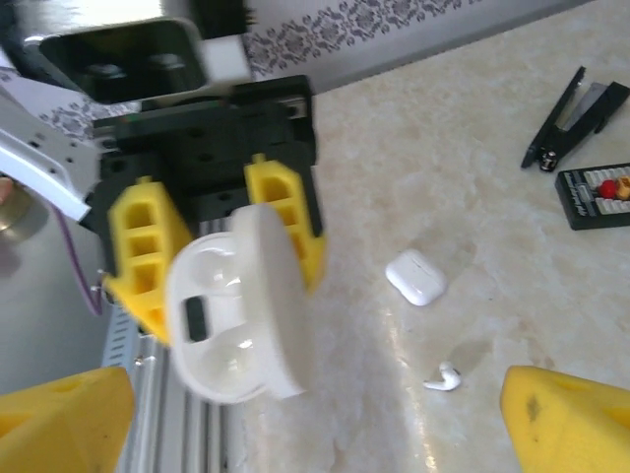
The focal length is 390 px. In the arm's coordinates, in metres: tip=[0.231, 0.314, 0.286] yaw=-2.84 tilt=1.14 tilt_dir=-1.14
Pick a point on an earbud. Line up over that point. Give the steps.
Earbud: at (445, 376)
Going straight down, the gripper lands: below the image
Gap right in the image ≈ 0.046 m
Gap up in the image ≈ 0.086 m
Image right, in the arm's axes = (cos(yaw), sin(yaw)) = (cos(-2.84), sin(-2.84)) = (-0.955, -0.297)
Image up, in the arm's axes = (-sin(yaw), cos(yaw)) = (0.297, -0.955)
Move = gap right × image right + gap up × image up = 0.046 × (-0.955, -0.297) + 0.086 × (0.297, -0.955) = (-0.018, -0.096) m
New position = tip + move = (0.231, 0.314) + (-0.018, -0.096) = (0.213, 0.218) m
Distance to move = √((-0.018)² + (-0.096)²) = 0.098 m
Lined up to begin with (within 0.02 m)? 0.098 ≥ 0.02, so no
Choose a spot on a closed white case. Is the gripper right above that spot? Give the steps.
Closed white case: at (415, 276)
Going straight down, the gripper lands: below the image
Gap right in the image ≈ 0.037 m
Gap up in the image ≈ 0.183 m
Image right, in the arm's axes = (cos(yaw), sin(yaw)) = (cos(-2.84), sin(-2.84)) = (-0.955, -0.297)
Image up, in the arm's axes = (-sin(yaw), cos(yaw)) = (0.297, -0.955)
Move = gap right × image right + gap up × image up = 0.037 × (-0.955, -0.297) + 0.183 × (0.297, -0.955) = (0.019, -0.186) m
New position = tip + move = (0.231, 0.314) + (0.019, -0.186) = (0.250, 0.128) m
Distance to move = √(0.019² + (-0.186)²) = 0.187 m
Lined up (within 0.02 m)? 0.187 ≥ 0.02, so no
